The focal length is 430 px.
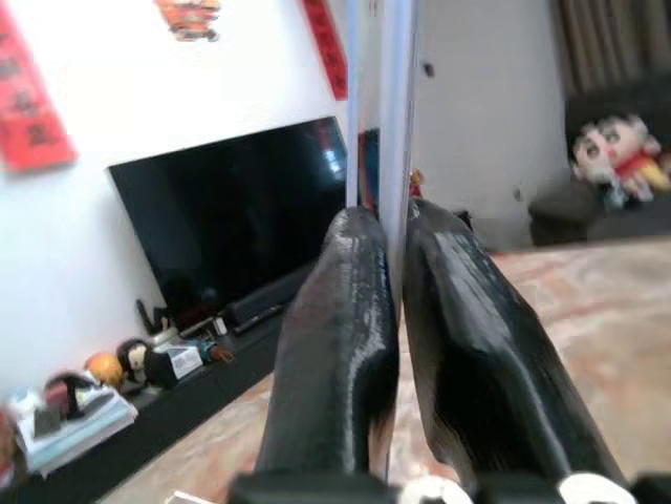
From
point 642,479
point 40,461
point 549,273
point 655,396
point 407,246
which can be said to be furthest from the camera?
point 40,461

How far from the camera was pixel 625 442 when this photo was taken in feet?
0.995

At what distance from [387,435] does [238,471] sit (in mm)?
424

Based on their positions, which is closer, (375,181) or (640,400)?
(375,181)

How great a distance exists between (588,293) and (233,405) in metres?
0.497

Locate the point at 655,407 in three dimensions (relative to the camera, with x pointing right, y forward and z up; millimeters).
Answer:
(253, 325, -125)

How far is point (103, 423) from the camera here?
3.361ft

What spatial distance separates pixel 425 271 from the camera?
71 mm

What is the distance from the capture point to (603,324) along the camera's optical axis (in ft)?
1.488

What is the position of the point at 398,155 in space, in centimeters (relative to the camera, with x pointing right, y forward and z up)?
(1.3, 7.9, 1.7)

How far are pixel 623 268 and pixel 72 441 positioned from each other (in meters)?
1.172

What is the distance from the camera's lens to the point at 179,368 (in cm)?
120.8

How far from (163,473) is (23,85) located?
1394mm

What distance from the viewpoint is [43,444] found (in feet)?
3.200

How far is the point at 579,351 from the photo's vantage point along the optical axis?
42.5cm

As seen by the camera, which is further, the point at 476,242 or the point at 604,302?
the point at 604,302

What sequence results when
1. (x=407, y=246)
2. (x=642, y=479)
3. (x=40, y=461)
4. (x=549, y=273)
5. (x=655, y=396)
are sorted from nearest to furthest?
(x=642, y=479) → (x=407, y=246) → (x=655, y=396) → (x=549, y=273) → (x=40, y=461)

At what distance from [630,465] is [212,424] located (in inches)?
18.14

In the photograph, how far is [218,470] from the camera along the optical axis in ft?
1.462

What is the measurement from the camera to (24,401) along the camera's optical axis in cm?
123.4

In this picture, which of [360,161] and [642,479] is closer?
[642,479]

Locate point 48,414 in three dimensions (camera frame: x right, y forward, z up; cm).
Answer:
(-71.0, 105.1, -41.9)
